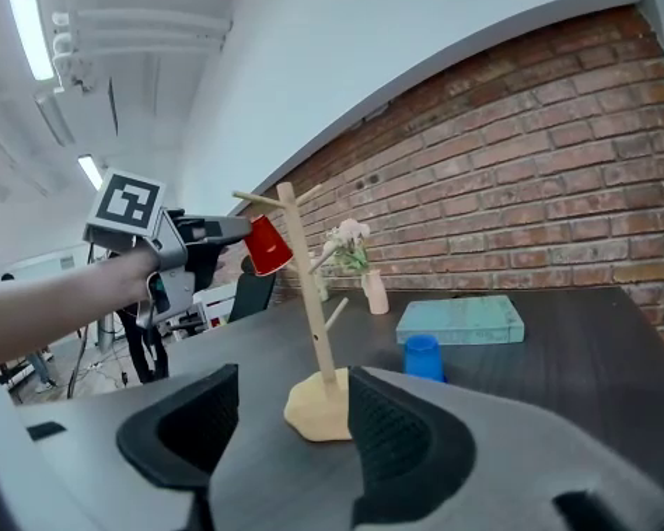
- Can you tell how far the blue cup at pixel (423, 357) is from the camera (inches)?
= 11.2
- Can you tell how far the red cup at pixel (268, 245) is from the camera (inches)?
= 11.5
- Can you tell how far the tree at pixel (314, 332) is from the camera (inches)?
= 11.4
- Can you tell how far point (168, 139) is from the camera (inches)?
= 93.7
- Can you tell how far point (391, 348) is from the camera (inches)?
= 17.4
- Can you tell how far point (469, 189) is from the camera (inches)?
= 23.2
